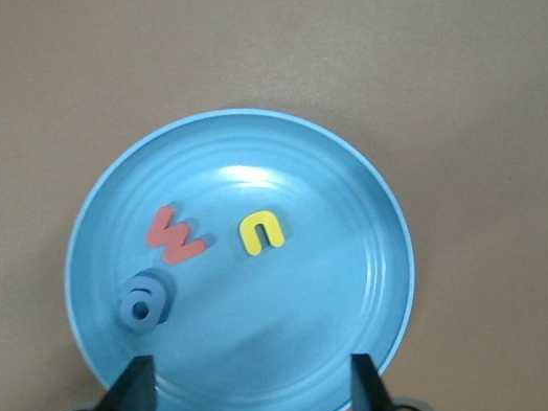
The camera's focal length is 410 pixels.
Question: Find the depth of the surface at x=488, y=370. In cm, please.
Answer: 27.2cm

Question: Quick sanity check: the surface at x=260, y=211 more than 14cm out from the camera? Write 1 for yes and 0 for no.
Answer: 1

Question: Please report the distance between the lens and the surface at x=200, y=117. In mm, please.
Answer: 216mm

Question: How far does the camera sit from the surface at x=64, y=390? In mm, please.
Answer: 251mm

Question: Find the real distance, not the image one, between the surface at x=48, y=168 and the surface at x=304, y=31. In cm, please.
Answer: 17.0cm

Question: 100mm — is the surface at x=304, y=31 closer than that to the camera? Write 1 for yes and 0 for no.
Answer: 0

